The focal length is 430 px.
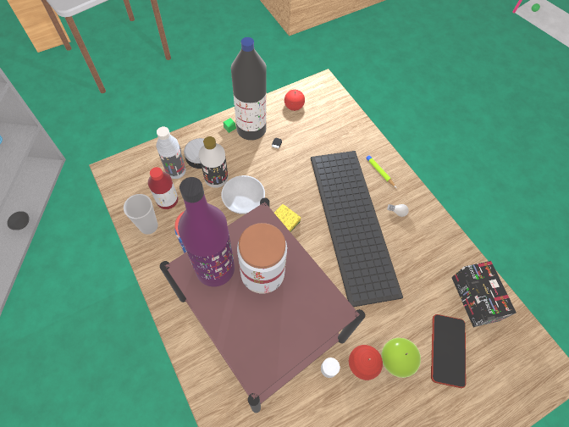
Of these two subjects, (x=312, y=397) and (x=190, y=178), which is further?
(x=312, y=397)

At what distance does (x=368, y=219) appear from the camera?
43.67 inches

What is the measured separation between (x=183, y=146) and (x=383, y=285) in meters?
0.67

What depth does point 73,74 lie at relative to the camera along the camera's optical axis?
2.14 metres

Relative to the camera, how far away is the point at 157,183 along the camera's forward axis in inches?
40.42

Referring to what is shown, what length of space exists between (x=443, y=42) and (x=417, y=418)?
2061 mm

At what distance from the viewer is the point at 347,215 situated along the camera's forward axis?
3.650 ft

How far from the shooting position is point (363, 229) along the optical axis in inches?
43.27

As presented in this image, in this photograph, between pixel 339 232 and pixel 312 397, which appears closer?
pixel 312 397

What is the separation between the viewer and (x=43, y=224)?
5.732 feet

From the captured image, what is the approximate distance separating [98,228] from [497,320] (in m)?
1.48

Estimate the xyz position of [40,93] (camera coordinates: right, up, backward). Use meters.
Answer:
(-1.210, 0.594, -2.076)

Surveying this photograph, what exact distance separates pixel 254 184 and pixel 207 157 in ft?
0.52

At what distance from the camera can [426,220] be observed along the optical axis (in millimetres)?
1134

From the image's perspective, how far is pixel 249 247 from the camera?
2.271 ft

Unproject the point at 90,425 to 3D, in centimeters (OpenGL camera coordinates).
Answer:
(-65.1, -71.1, -140.9)

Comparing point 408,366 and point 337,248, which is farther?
point 337,248
